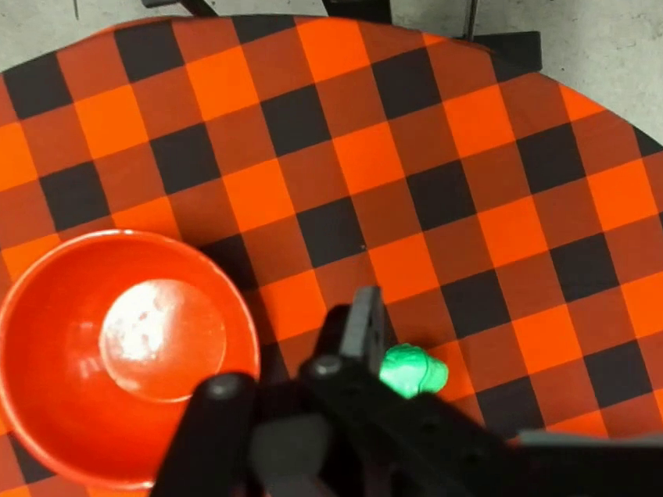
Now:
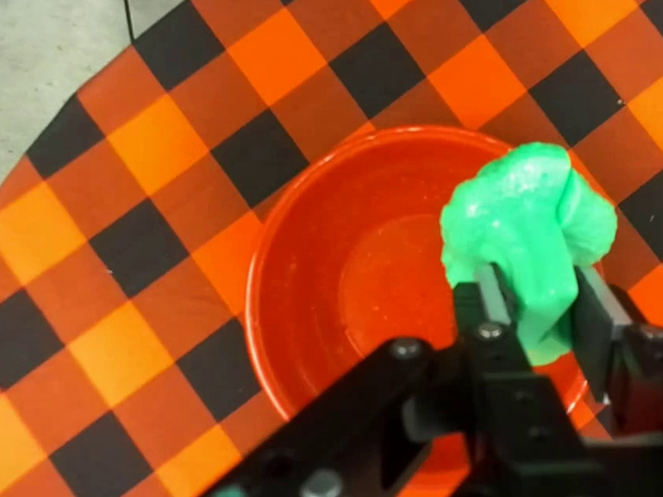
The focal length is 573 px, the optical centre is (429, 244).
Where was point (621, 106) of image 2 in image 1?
[362, 251]
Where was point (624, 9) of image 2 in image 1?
[391, 177]
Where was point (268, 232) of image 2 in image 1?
[31, 274]
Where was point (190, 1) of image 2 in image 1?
[56, 54]
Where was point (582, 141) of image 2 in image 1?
[323, 267]
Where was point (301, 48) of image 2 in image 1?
[131, 122]
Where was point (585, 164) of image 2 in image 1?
[318, 285]
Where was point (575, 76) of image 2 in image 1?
[335, 216]
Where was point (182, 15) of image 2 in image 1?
[47, 63]
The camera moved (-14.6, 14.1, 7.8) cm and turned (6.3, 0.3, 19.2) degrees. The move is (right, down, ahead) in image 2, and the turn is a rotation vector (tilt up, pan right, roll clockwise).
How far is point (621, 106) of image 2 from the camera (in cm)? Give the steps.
In image 1: (362, 251)
Lens distortion: small
Without the rotation = (362, 251) rotated by (-6.3, -0.3, -19.2) degrees = (375, 336)
Disparity in x = 375 - 621 = -246 px
Pixels from centre = 375 - 429 = -54 px
Depth = (focal length * move right - pixels from centre * move ahead) / disparity = (573 * (-14.6) - (-54) * 7.8) / (-246) = (-8365.8 - (-421.2)) / (-246) = -7944.6 / (-246) = 32.3 cm
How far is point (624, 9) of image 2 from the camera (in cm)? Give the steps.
In image 1: (391, 177)
Lens distortion: small
Without the rotation = (391, 177) rotated by (-6.3, -0.3, -19.2) degrees = (379, 256)
Disparity in y = 256 - 9 = 247 px
Pixels from centre = 256 - 244 = 12 px
Depth = (focal length * move down - pixels from centre * move ahead) / disparity = (573 * 14.1 - 12 * 7.8) / 247 = (8079.3 - 93.6) / 247 = 7985.7 / 247 = 32.3 cm
